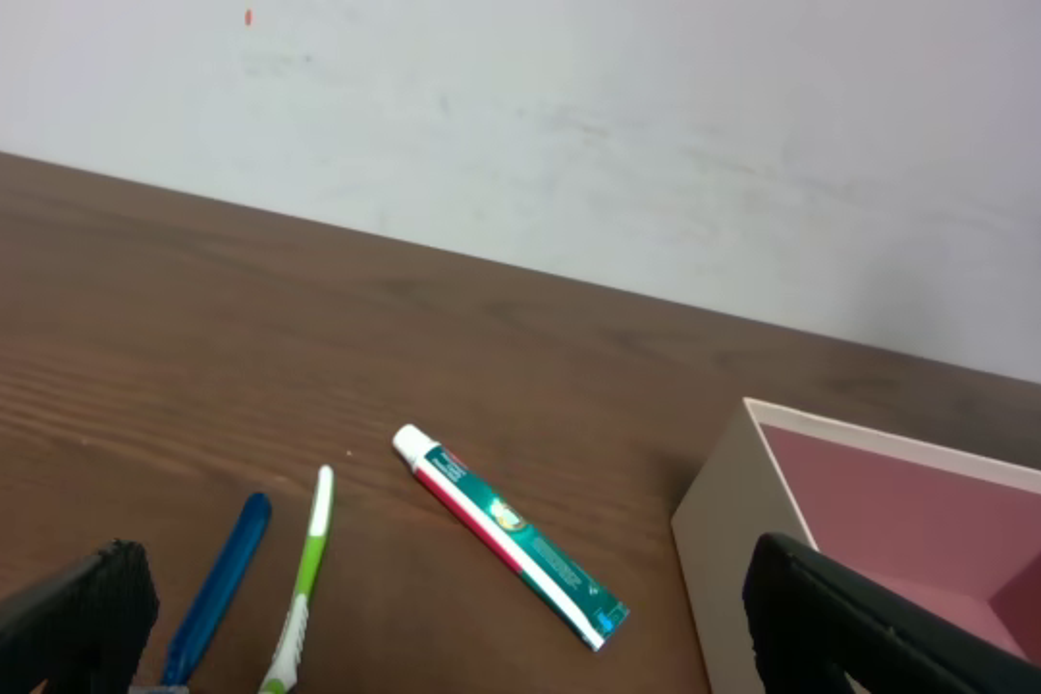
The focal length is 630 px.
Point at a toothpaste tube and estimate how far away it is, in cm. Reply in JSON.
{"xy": [581, 600], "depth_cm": 28.6}
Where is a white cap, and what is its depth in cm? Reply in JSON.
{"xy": [415, 444], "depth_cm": 34.0}
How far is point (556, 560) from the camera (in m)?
0.299
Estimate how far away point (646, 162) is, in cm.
55.4
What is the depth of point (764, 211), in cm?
56.8
